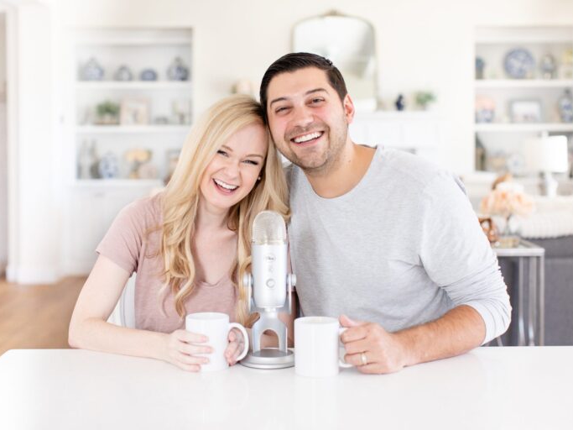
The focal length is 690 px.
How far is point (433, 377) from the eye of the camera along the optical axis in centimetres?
121

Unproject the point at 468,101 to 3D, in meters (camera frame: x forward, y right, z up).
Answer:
(6.89, 1.83, 1.14)

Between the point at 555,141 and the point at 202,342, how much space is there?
5.47 m

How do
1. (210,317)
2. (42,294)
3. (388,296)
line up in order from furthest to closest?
(42,294)
(388,296)
(210,317)

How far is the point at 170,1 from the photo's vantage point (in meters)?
6.89

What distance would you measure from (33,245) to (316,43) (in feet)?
11.1

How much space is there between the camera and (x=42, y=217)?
6.40 metres

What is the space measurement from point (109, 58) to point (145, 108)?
0.68m

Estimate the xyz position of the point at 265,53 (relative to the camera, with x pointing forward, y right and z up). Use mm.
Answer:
(6908, -211, 1623)

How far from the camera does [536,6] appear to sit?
271 inches

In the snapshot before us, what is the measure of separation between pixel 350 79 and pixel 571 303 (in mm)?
3974

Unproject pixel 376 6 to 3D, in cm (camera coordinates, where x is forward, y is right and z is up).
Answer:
(690, 90, 209)

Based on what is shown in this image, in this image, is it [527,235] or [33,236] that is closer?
[527,235]

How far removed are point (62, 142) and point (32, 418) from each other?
6.08 m

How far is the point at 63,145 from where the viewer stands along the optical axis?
22.2 ft

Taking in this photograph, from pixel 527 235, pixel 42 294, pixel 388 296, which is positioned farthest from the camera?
pixel 42 294

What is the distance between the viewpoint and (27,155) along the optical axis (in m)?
6.33

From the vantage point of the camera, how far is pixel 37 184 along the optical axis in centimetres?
635

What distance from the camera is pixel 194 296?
5.45ft

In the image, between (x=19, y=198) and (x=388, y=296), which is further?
(x=19, y=198)

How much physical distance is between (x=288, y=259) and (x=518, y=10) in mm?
6222

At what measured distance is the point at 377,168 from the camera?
1.66 metres

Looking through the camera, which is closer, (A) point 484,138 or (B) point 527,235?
(B) point 527,235
